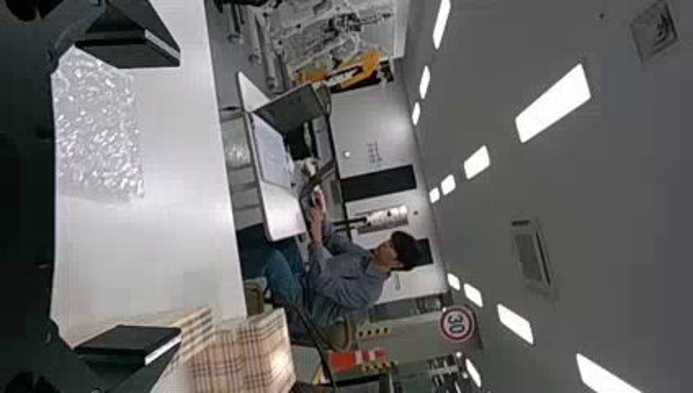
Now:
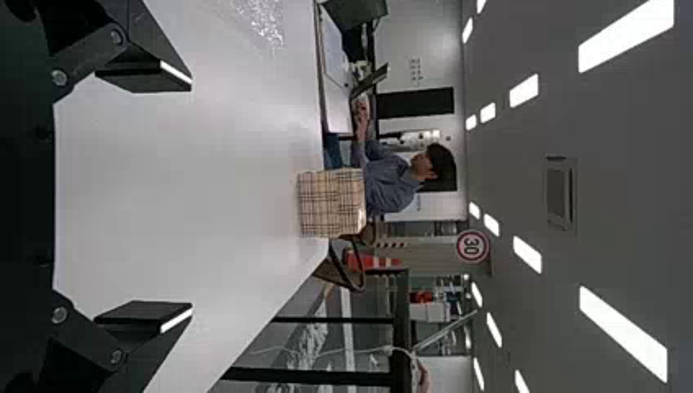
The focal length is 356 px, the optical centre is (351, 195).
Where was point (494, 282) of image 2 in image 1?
[488, 357]
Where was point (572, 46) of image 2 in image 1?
[510, 120]
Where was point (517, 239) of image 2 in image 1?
[502, 308]
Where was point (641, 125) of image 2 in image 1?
[589, 184]
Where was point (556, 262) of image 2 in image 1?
[547, 330]
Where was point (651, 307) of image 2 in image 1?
[655, 372]
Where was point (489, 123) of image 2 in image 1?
[451, 194]
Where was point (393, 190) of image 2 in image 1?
[358, 286]
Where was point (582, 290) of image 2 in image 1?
[579, 358]
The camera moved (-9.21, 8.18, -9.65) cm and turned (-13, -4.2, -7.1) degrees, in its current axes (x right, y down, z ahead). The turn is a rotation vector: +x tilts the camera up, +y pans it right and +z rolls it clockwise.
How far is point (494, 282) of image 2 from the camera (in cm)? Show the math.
Match in image 1: (488, 357)
Lens distortion: small
Without the rotation = (488, 357) rotated by (13, 4.2, 7.1) degrees = (491, 286)
Disparity in y = 286 - 282 = 4 px, too small to triangulate
Depth: about 673.6 cm
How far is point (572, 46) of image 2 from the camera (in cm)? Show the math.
Match in image 1: (510, 120)
Lens distortion: small
Without the rotation = (510, 120) rotated by (13, 4.2, 7.1) degrees = (570, 50)
Disparity in y = 50 - 46 = 4 px, too small to triangulate
Depth: about 348.9 cm
